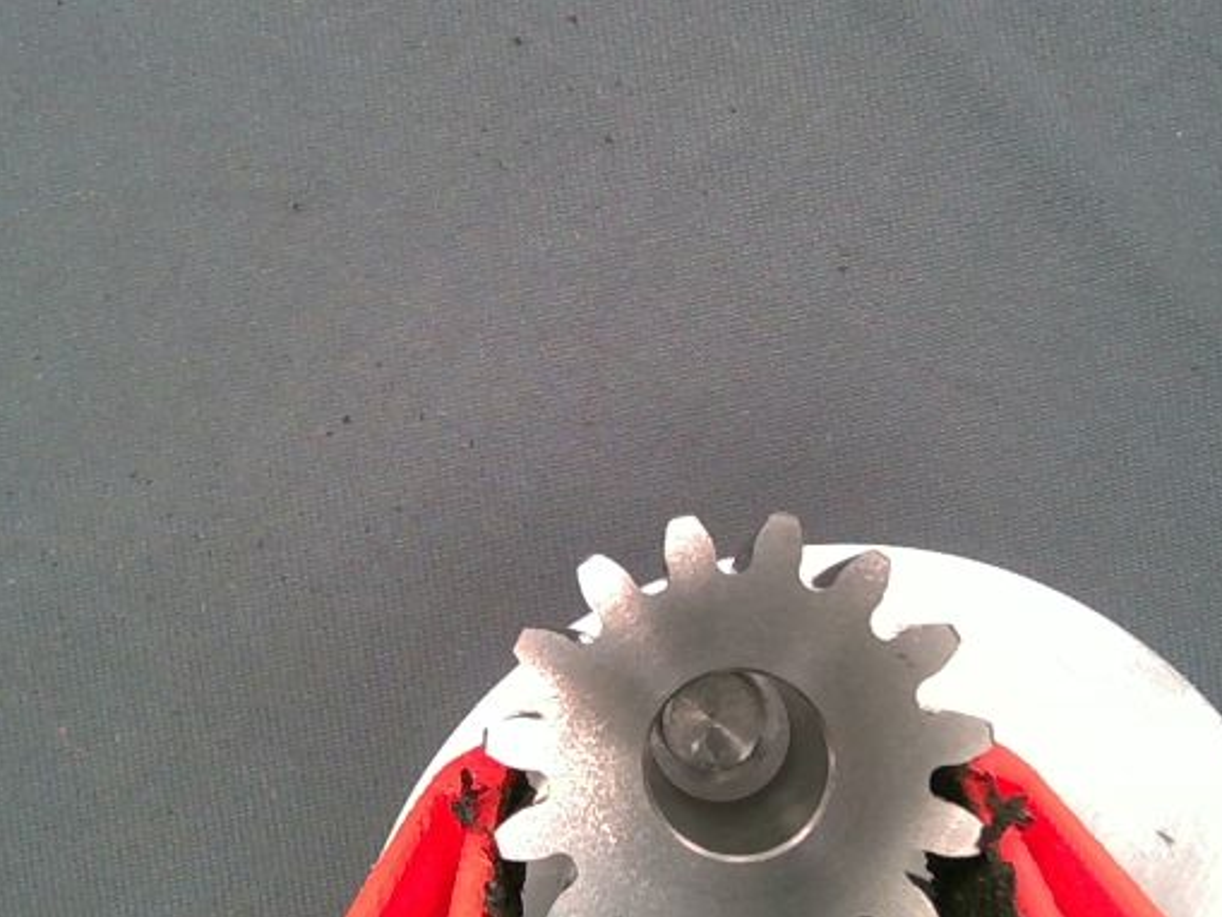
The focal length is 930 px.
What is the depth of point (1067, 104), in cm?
13.6
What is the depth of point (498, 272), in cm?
13.3
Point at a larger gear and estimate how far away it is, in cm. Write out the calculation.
Location: (711, 678)
Opposite edges: (534, 701), (975, 844)
Size in the image = √((975 − 534)² + (844 − 701)²) = 464 px
True size ≈ 3.8 cm
Distance = focal length × true size / size in the image = 930 × 3.8 / 464 = 7.6 cm
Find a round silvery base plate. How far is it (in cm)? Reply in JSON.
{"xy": [1074, 692], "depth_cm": 12.8}
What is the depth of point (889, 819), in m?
0.07
